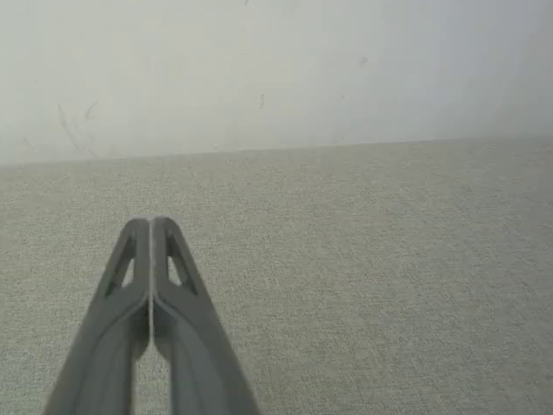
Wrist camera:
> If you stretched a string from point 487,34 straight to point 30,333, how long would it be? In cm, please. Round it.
64
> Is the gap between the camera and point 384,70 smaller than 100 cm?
yes
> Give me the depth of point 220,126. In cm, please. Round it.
60
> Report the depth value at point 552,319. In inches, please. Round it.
12
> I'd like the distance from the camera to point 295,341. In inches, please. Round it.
10
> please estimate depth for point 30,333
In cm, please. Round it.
24
